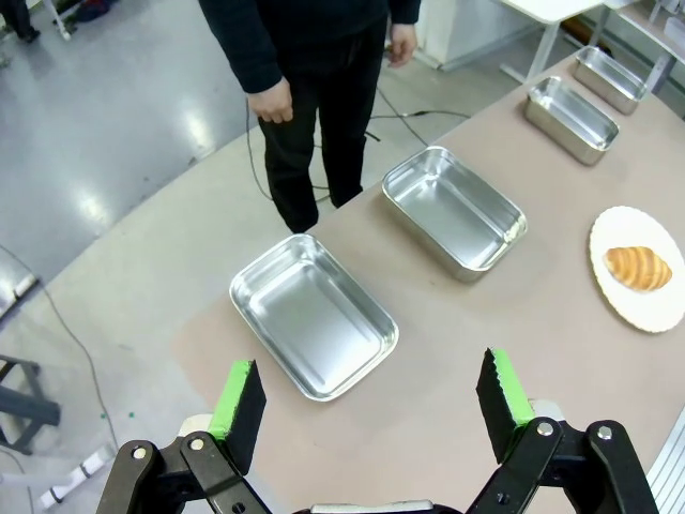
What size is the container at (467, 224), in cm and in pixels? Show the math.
Real span ~ 18.8 cm
Edge pixels: (406, 161), (501, 257)
Span in the image = sqrt((501 - 406)**2 + (257 - 161)**2) = 135 px
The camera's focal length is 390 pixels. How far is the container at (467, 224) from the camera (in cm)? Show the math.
Distance = focal length * real span / span in the image = 390 * 18.8 / 135 = 54.3 cm
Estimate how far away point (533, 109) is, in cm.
60.9
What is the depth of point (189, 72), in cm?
210.5
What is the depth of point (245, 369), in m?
0.129
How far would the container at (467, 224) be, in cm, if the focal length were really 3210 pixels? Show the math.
Distance = focal length * real span / span in the image = 3210 * 18.8 / 135 = 447.0 cm
